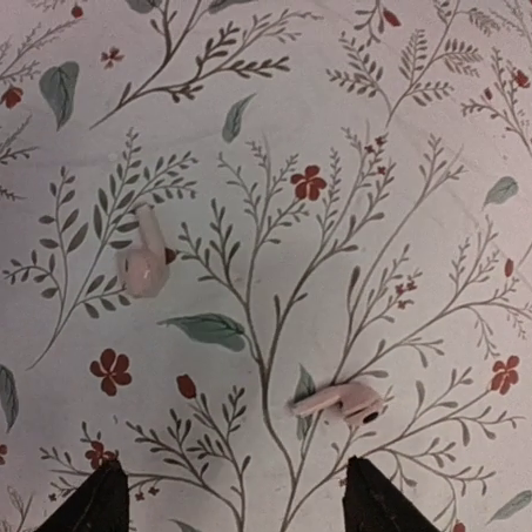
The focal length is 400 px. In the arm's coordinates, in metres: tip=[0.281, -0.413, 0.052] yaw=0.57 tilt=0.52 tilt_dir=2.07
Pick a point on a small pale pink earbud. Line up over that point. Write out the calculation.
Small pale pink earbud: pixel (361, 402)
Going straight down, the gripper lands at: (232, 423)
Offset right in the picture ≈ 0.050 m
Offset up in the picture ≈ 0.006 m
Picture right, in the arm's axes = (cos(yaw), sin(yaw)) = (cos(0.57), sin(0.57)) = (0.842, 0.540)
Picture up, in the arm's axes = (-sin(yaw), cos(yaw)) = (-0.540, 0.842)
Move = offset right * picture right + offset up * picture up = 0.050 * (0.842, 0.540) + 0.006 * (-0.540, 0.842) = (0.039, 0.032) m
Goal = tip + move = (0.281, -0.413) + (0.039, 0.032) = (0.320, -0.381) m
Length of the move = sqrt(0.039^2 + 0.032^2) = 0.050 m
Lined up before moving (within 0.02 m)? 0.050 >= 0.02, so no
